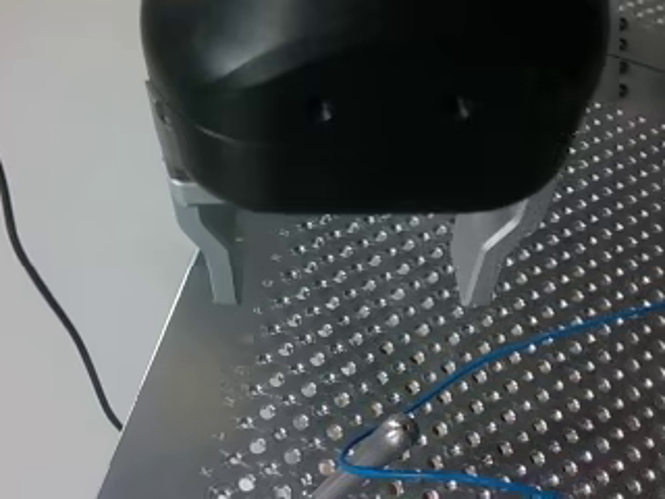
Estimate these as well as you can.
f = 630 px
- Could you figure out which of point <397, 271> and the post @ <381, 441> is farther away?
- Point <397, 271>
- checking depth order, point <188, 298> or point <48, 169> nearer the camera?
- Point <188, 298>
- please estimate depth for point <102, 348>
- 1026 millimeters
